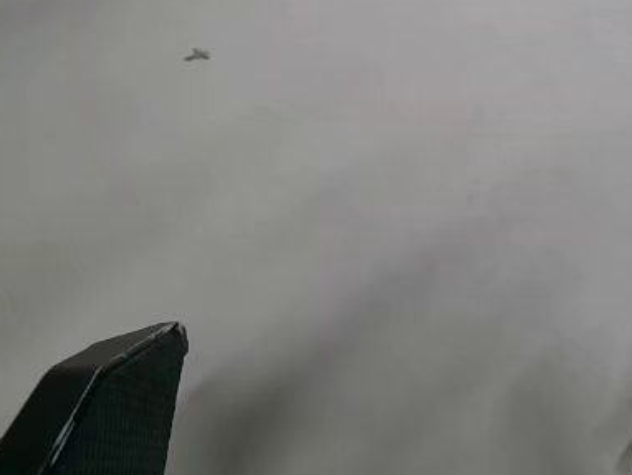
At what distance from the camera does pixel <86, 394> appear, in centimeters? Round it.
About 7 cm.
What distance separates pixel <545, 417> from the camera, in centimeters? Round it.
Approximately 15 cm.
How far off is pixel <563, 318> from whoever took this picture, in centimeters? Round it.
Pixel <563, 318> sits about 17 cm away.
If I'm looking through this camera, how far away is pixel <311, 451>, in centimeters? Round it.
Around 14 cm.
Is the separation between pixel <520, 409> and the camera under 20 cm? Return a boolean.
True
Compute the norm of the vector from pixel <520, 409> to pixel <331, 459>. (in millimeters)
roughly 47 mm
